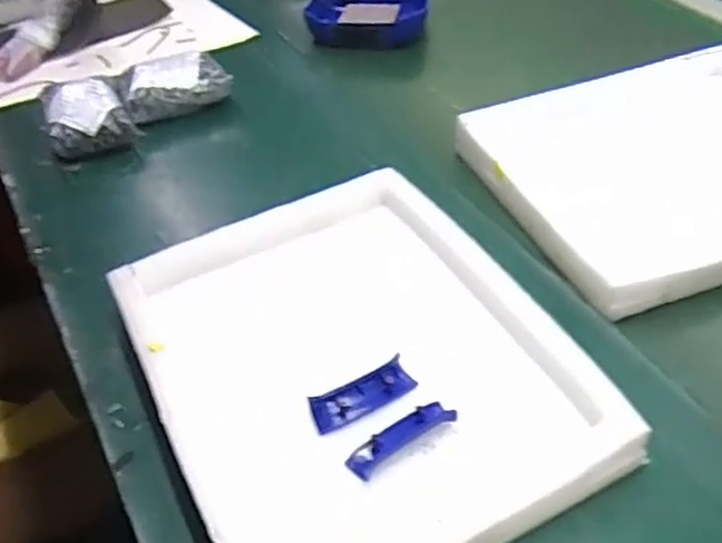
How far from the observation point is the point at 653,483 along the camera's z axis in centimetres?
51.7

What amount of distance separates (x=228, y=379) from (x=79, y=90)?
18.59 inches

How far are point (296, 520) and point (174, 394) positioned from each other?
137 mm

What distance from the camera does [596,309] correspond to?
2.092 feet

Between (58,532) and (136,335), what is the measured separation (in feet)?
2.527

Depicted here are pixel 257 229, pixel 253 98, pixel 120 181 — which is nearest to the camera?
pixel 257 229

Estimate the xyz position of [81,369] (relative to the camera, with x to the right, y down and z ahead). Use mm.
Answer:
(-228, 80, 612)

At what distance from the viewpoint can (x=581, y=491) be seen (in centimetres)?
49.9

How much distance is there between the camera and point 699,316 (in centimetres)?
68.3

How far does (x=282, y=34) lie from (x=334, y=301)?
0.523 meters

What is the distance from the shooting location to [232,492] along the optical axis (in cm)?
49.2

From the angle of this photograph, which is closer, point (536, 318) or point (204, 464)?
point (204, 464)

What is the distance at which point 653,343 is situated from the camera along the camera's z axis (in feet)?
2.210

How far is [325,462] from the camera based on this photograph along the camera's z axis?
0.528m

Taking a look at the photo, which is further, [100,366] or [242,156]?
[242,156]

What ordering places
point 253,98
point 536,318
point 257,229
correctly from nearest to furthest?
point 536,318 → point 257,229 → point 253,98

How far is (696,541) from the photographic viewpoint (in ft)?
1.566

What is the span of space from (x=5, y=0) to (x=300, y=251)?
73.9 centimetres

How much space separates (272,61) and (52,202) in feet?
1.164

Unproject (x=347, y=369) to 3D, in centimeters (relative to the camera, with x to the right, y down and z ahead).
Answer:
(-1.1, 7.8, 59.9)

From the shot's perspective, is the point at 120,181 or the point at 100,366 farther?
the point at 120,181

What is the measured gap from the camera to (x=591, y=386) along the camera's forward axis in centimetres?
54.5

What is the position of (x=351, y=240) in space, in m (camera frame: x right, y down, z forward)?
(-0.009, -0.030, 0.719)
